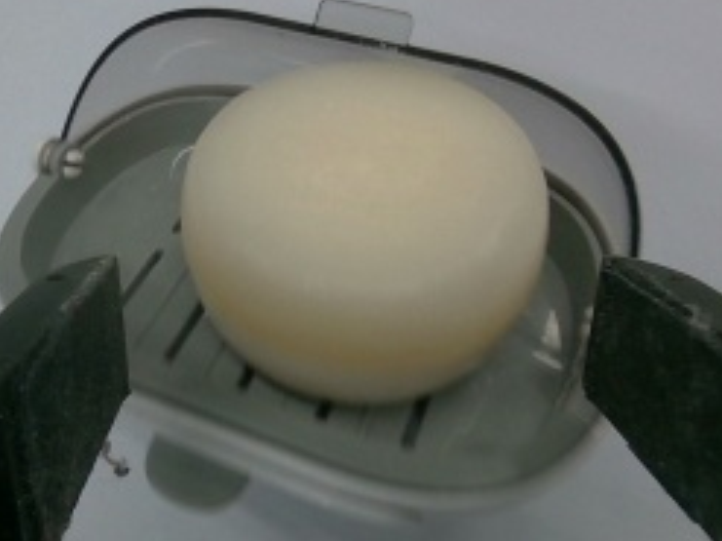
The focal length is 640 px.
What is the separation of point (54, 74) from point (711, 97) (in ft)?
0.656

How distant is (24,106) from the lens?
0.206m

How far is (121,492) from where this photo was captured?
0.169 meters

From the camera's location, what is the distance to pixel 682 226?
0.165 m

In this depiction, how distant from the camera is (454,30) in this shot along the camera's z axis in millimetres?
188

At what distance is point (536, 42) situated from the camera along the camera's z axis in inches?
7.21

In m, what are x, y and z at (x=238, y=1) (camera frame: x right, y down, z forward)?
(-0.040, -0.088, 0.203)

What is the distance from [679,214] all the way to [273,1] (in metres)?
0.134

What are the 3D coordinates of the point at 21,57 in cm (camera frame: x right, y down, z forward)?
(-11.9, -7.5, 21.1)

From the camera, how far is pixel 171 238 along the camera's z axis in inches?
5.75

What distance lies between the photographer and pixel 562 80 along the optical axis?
7.06 inches

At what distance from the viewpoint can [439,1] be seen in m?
0.191

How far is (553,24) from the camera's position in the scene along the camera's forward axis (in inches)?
7.23

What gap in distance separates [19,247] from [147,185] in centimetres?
3.7

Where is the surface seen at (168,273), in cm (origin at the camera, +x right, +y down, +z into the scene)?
(-4.3, 0.1, 13.8)

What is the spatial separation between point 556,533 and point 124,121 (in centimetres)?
14.1
